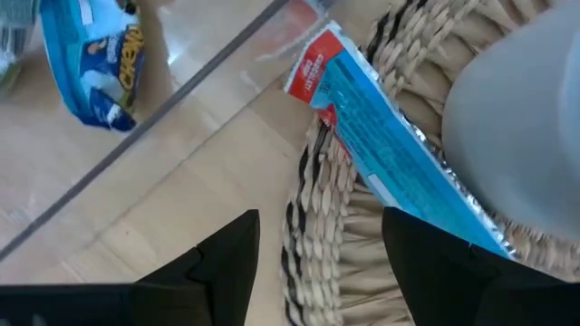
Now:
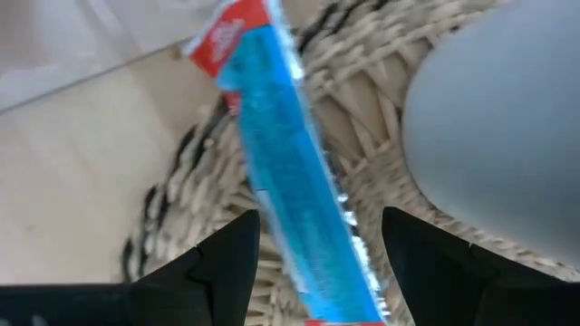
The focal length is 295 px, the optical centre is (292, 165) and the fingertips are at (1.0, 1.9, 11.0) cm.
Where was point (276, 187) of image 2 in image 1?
[383, 168]
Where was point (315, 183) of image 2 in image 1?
[414, 154]
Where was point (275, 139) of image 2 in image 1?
[371, 130]
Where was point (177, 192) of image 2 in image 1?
[308, 202]
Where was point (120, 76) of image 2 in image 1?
[247, 114]
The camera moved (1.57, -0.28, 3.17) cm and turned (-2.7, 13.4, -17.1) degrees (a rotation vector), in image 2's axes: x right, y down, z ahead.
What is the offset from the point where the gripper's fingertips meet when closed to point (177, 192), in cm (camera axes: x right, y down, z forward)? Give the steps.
Same point in image 1: (308, 202)
Lens distortion: small
Without the rotation = (308, 202) rotated by (2.7, -13.4, 17.1) degrees = (230, 181)
Disparity in x = 230 - 177 = 53 px
Pixels from centre = 230 - 292 = -62 px
Depth = (focal length * move right - pixels from centre * move ahead) / disparity = (295 * 1.57 - (-62) * 3.17) / 53 = (463.15 - (-196.54)) / 53 = 659.69 / 53 = 12.4 cm
Right of the camera = (x - centre x) * depth / focal length = (177 - 292) * 12.4 / 295 = -4.8 cm
Down from the camera = (y - centre y) * depth / focal length = (192 - 165) * 12.4 / 295 = 1.1 cm
From the fingertips = (right, down, depth) - fingertips = (-4.8, 1.1, 12.4) - (1.0, 1.9, 11.0) = (-5.8, -0.8, 1.4) cm
Between the fingers? no
